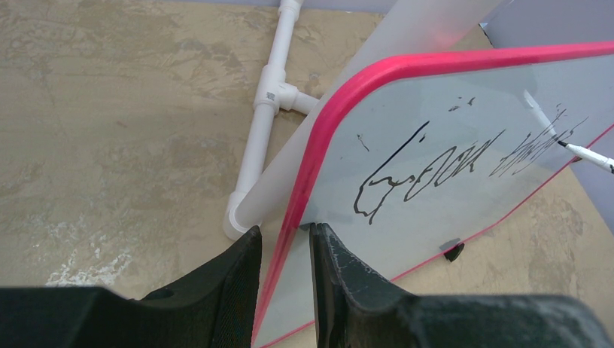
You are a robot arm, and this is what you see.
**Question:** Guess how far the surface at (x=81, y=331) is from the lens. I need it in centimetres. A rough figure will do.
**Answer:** 3 centimetres

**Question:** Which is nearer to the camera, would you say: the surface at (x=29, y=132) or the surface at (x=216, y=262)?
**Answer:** the surface at (x=216, y=262)

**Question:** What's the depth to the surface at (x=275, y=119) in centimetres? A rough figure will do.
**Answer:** 44 centimetres

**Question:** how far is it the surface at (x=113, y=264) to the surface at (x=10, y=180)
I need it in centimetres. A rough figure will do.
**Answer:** 12 centimetres

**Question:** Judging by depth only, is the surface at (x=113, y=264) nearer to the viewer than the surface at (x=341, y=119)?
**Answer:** no

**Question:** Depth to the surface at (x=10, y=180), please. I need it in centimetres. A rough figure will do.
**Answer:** 29 centimetres

